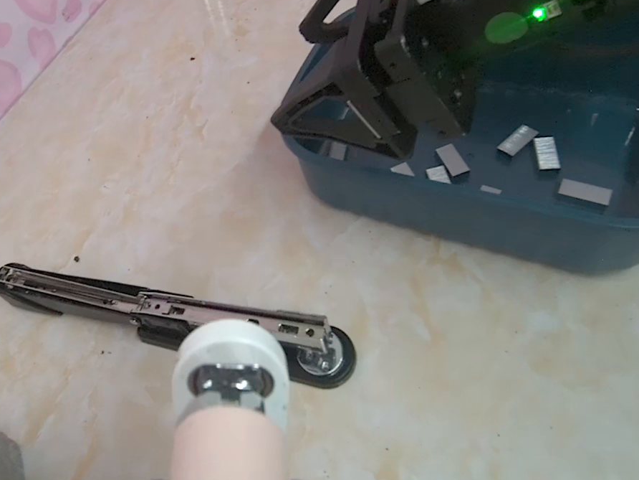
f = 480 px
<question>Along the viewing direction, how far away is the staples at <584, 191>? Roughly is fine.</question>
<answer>35cm.</answer>
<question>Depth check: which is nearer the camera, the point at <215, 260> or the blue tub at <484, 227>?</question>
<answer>The blue tub at <484, 227>.</answer>
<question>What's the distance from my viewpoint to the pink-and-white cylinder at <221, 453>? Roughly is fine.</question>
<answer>8cm.</answer>
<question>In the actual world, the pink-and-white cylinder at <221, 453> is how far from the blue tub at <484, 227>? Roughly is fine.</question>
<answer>26cm.</answer>
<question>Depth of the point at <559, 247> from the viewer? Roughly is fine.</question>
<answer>30cm.</answer>
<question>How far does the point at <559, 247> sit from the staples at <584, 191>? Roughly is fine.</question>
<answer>7cm.</answer>
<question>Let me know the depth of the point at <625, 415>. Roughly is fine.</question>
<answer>28cm.</answer>
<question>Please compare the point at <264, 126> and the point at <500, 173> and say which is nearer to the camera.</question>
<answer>The point at <500, 173>.</answer>
